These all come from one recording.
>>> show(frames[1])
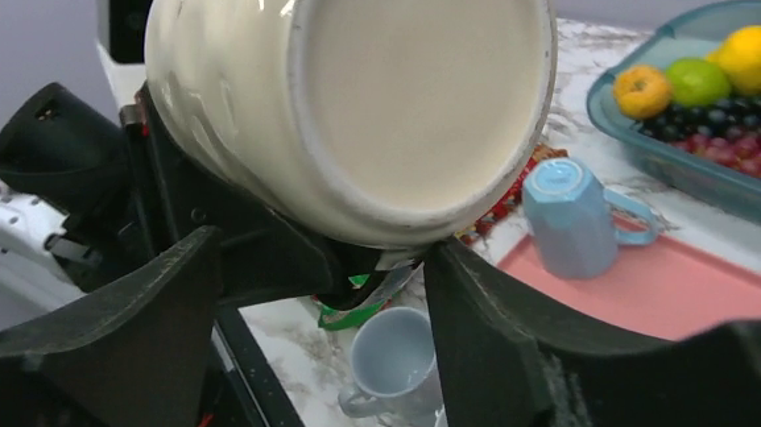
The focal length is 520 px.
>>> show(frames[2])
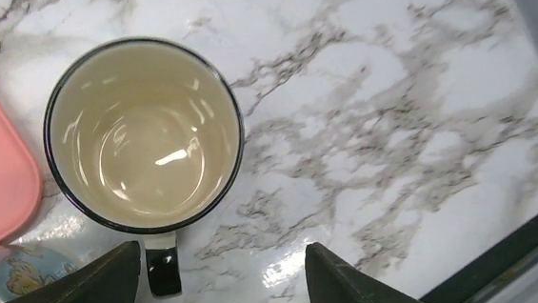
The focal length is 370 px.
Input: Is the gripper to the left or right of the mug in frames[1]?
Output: Left
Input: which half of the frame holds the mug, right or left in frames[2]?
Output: Left
